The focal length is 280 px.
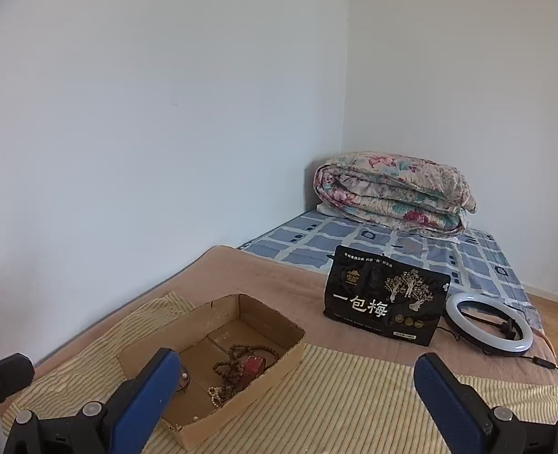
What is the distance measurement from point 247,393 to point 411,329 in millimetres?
333

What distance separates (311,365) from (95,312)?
0.455m

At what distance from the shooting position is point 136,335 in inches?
17.76

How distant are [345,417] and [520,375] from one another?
388mm

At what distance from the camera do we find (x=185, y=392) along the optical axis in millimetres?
343

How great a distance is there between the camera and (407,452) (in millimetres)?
250

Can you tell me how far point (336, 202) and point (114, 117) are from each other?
3.292 ft

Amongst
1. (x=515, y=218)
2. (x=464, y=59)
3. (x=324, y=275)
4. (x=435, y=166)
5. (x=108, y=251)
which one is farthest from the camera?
(x=515, y=218)

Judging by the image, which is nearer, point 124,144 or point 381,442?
point 381,442

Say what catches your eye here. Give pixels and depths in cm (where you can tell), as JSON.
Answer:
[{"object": "box", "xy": [274, 373], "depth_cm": 36.3}, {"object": "ring light", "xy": [490, 323]}]

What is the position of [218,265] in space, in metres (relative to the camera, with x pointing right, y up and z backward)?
(-0.161, -0.100, -0.735)

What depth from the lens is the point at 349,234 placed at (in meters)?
1.077

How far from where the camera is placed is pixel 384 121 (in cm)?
151.1

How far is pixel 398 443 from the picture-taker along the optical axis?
10.49 inches

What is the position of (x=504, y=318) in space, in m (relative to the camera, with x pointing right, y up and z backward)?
(0.584, -0.214, -0.528)

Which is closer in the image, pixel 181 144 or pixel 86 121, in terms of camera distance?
pixel 86 121

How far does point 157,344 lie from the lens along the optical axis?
15.35 inches

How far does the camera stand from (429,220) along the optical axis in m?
1.110
